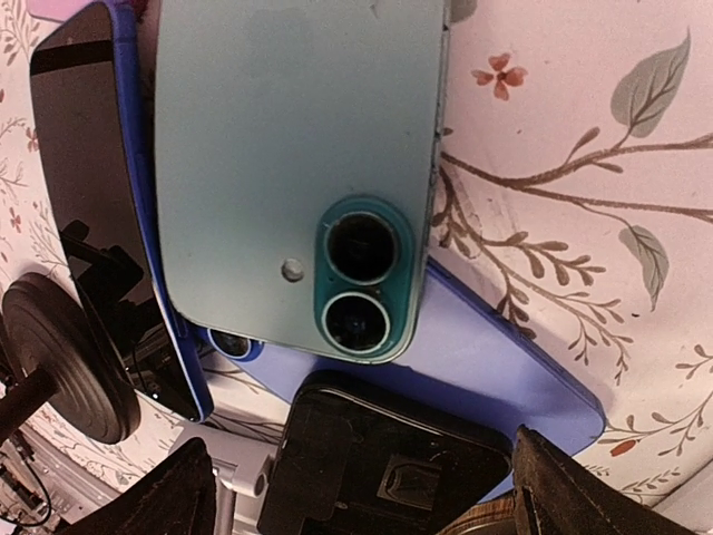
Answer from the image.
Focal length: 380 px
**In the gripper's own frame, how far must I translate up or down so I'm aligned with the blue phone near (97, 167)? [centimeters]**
up 7.4

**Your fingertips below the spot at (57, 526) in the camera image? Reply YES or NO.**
NO

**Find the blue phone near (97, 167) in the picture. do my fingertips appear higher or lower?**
lower

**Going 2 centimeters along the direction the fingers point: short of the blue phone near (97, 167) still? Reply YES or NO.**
YES

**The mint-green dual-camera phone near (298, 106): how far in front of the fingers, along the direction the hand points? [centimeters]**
1.8

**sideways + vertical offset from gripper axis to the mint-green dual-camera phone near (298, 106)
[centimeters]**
left 1.4 and up 8.6

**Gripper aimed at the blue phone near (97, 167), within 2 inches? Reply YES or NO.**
NO

